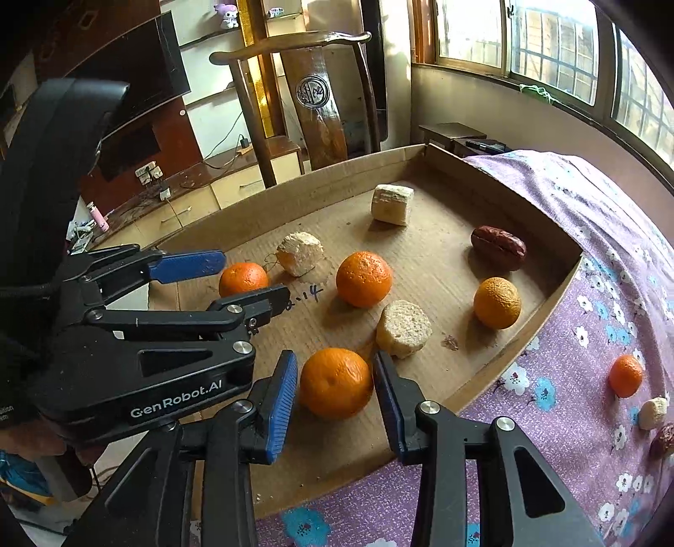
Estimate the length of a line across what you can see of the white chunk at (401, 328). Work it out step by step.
Real span ≈ 2.8 cm
Edge pixels: (380, 316), (425, 342)
Span in the image = √((425 - 380)² + (342 - 316)²) = 52 px
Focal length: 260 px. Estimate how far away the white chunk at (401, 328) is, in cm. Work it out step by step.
Depth = focal length × real span / span in the image = 260 × 2.8 / 52 = 14.0 cm
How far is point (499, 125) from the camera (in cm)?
103.3
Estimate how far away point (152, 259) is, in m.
0.13
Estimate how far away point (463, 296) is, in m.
0.17
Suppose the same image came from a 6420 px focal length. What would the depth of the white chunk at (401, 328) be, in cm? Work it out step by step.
Depth = focal length × real span / span in the image = 6420 × 2.8 / 52 = 345.7 cm
